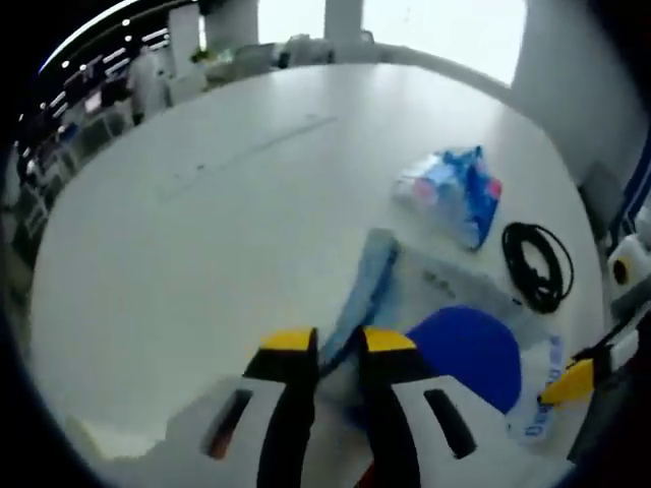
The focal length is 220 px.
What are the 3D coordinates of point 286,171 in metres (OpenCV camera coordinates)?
(-0.051, -0.072, 0.220)

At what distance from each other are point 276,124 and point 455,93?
2.766ft

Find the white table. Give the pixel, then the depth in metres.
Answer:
(202, 202), 0.189 metres

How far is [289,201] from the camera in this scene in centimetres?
19.2

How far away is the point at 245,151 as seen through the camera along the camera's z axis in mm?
246

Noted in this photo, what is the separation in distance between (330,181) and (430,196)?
9.8 centimetres

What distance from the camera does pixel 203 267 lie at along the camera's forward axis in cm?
14.6

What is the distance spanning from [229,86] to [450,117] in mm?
691

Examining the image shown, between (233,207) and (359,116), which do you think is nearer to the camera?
(233,207)

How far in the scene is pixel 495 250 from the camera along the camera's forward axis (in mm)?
168

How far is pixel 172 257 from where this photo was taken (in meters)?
0.15

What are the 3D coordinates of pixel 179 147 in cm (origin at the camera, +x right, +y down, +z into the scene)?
(-25.7, -15.1, 26.8)

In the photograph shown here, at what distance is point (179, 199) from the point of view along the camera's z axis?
0.19 metres

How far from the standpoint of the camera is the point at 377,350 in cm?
9.1

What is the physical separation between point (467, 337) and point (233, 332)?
15.1 centimetres

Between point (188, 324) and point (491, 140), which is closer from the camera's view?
point (188, 324)

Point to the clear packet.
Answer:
(457, 324)

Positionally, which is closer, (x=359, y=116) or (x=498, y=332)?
(x=498, y=332)

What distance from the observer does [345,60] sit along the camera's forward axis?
3.132ft
